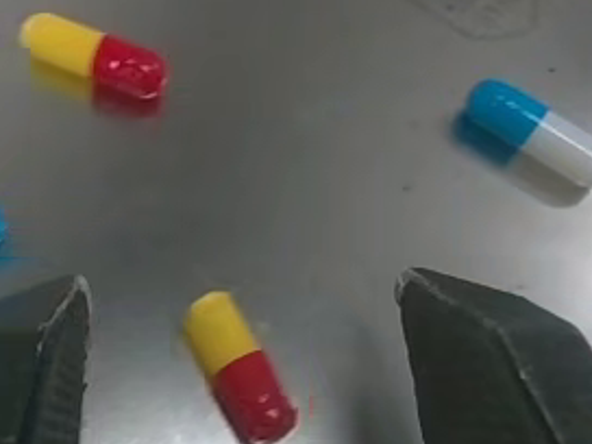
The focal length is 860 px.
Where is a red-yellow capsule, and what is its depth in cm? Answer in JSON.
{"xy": [244, 384], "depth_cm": 10.6}
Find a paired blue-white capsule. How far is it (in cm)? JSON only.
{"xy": [501, 107], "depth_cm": 12.5}
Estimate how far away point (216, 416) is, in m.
0.106
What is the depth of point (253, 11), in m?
0.136
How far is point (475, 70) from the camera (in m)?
0.132
